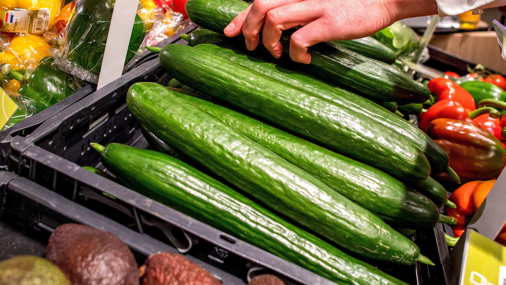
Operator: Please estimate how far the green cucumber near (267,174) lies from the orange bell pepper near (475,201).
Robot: Straight line: 23.7 centimeters.
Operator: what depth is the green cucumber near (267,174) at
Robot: I'd say 35.4 centimeters.
